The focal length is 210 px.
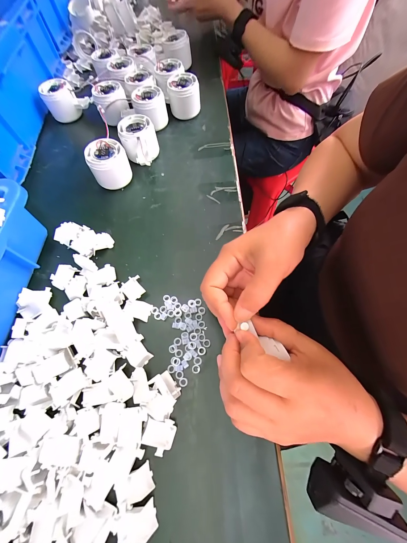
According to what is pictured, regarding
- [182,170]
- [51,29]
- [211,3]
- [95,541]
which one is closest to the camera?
[95,541]

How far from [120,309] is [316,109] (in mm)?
714

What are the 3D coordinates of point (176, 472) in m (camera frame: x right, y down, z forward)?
(-0.026, 0.192, 0.203)

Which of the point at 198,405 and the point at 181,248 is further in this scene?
the point at 181,248

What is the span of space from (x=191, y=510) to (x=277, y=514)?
3.00 inches

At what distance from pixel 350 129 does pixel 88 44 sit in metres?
0.653

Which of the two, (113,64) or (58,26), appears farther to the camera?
(58,26)

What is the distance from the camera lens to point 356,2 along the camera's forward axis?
0.376m

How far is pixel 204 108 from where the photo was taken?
41.6 centimetres

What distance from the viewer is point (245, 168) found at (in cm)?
70.2

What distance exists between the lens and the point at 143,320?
25.8 centimetres

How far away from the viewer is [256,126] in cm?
65.9

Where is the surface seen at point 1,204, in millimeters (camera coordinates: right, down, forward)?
(-227, -76, 238)

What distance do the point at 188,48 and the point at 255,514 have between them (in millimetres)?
764

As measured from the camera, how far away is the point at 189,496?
0.641 ft

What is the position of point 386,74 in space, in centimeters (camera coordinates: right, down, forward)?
(103.7, -111.2, 119.6)

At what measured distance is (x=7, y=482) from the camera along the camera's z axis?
7.13 inches

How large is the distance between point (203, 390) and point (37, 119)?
562mm

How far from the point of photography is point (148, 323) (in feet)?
0.848

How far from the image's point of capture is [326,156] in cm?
29.3

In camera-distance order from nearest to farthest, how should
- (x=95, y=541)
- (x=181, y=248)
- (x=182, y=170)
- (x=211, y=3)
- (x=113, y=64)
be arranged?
1. (x=95, y=541)
2. (x=181, y=248)
3. (x=182, y=170)
4. (x=113, y=64)
5. (x=211, y=3)

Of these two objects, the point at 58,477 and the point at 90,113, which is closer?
the point at 58,477

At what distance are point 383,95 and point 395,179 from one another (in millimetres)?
106
